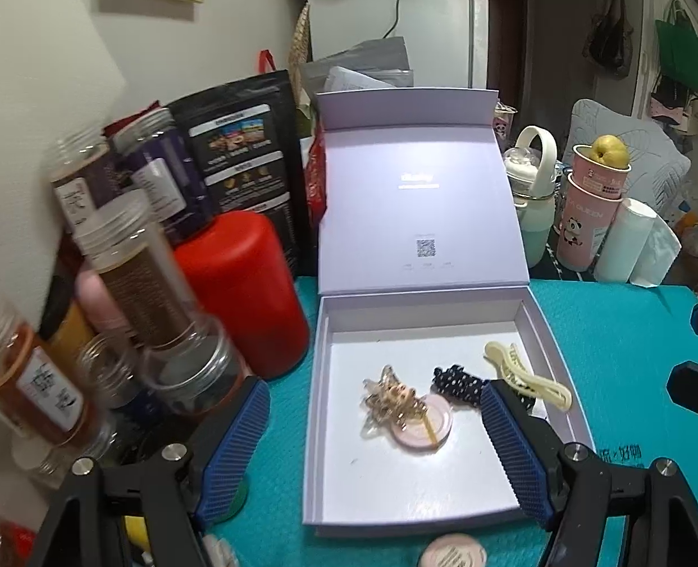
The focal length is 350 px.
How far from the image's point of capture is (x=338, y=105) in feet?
1.25

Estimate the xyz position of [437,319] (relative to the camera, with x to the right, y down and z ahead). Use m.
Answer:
(0.096, 0.039, 0.364)

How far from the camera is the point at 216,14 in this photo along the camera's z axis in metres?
0.47

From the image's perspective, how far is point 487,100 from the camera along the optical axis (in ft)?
1.18

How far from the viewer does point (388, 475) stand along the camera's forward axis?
0.837 ft

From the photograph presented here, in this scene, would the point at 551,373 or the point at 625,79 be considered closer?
the point at 551,373

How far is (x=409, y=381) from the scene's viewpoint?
1.066 ft

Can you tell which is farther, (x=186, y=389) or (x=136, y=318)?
(x=186, y=389)

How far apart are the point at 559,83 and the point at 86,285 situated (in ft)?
10.46

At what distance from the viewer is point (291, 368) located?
1.162 feet

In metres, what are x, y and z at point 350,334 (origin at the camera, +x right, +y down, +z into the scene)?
(0.002, 0.056, 0.376)

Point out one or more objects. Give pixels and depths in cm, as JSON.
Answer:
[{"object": "box", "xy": [548, 345], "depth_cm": 28.4}]

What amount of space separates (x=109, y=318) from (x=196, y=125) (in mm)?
200

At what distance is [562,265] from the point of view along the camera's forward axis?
0.45 m

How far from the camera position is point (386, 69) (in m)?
0.50

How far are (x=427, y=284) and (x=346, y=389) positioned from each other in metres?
0.13

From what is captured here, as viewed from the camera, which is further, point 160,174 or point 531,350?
point 531,350

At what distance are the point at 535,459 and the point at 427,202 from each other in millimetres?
329
